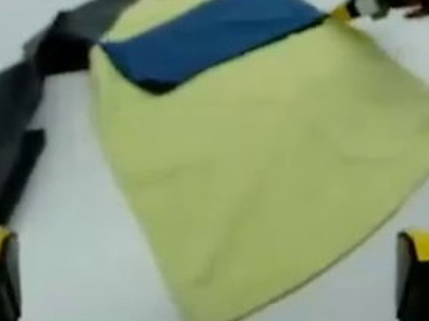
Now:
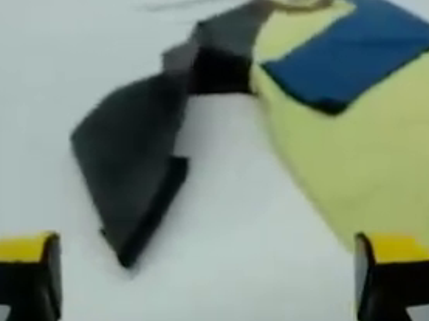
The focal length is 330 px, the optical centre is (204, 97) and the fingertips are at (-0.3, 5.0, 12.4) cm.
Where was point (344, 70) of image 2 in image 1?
[186, 51]
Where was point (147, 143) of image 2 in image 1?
[6, 122]
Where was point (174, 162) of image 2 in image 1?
[27, 138]
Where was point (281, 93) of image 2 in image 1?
[114, 74]
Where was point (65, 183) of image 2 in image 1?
out of view
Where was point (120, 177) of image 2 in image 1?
out of view
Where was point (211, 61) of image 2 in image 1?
[59, 45]
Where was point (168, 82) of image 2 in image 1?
[26, 68]
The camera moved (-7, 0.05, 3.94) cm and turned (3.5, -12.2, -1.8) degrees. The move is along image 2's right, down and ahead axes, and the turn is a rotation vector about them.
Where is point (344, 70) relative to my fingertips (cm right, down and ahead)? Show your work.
In image 1: (186, 51)
Lens distortion: too large to triangulate
Depth ≈ 30.6 cm
Right of the camera ≈ 13.9 cm
Down from the camera ≈ -2.7 cm
From the fingertips = (right, down, depth) − fingertips = (13.9, -2.7, 30.6) − (-0.3, 5.0, 12.4) = (14.2, -7.7, 18.2) cm
Between the fingers? no
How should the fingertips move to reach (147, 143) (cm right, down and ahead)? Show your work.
In image 1: (6, 122)
Lens distortion: too large to triangulate
Depth ≈ 22.1 cm
Right of the camera = (x − centre x) × depth ÷ focal length = (147 − 204) × 22.1 ÷ 330 = -3.8 cm
Down from the camera = (y − centre y) × depth ÷ focal length = (143 − 97) × 22.1 ÷ 330 = 3.1 cm
From the fingertips = (right, down, depth) − fingertips = (-3.8, 3.1, 22.1) − (-0.3, 5.0, 12.4) = (-3.5, -1.9, 9.7) cm
Between the fingers? no
